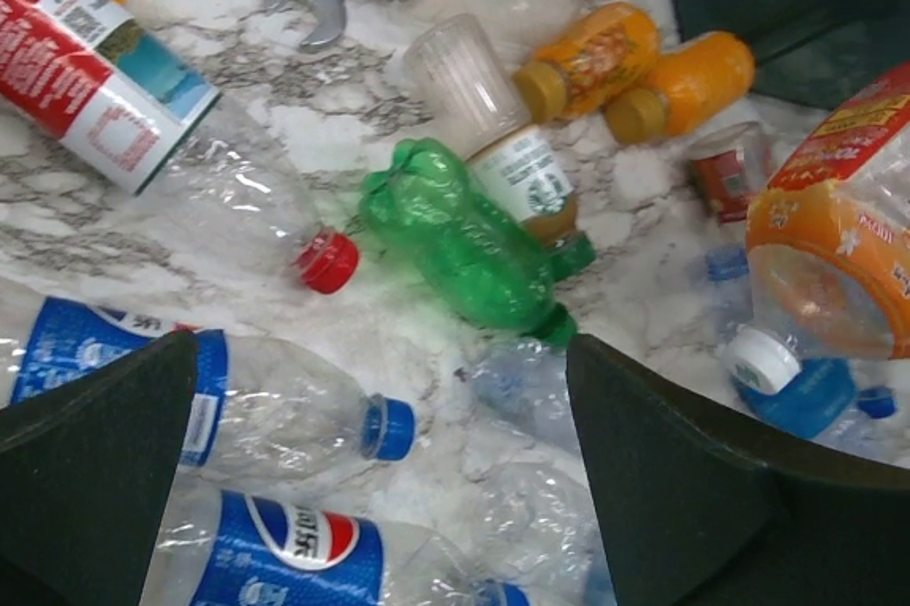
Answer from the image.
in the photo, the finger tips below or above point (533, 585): above
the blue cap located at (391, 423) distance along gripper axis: 2.1 inches
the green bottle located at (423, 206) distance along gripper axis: 5.7 inches
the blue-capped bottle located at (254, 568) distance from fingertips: 5.6 inches
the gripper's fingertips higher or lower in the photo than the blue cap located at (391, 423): higher
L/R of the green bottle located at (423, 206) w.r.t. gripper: right
